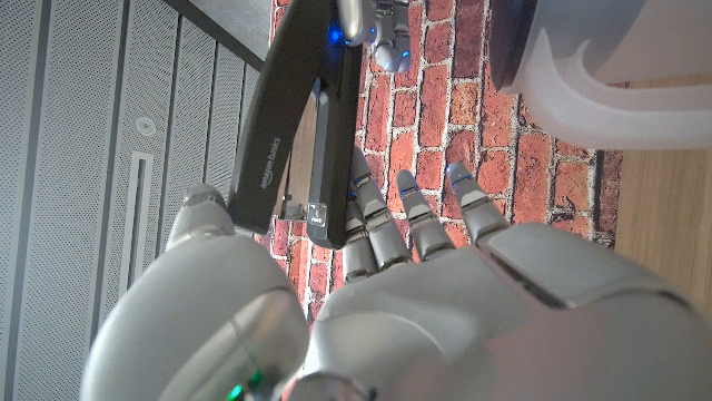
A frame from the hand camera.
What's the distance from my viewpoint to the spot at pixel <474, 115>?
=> 55.4 centimetres
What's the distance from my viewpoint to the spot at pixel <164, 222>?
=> 117.1 centimetres
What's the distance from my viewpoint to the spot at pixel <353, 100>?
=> 15.8 centimetres
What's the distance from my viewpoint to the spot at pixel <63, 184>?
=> 86.7 centimetres
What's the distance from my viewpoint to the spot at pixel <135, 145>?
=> 103.8 centimetres
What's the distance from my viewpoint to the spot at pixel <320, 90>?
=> 15.5 centimetres
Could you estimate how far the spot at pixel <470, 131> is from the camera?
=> 55.6 centimetres
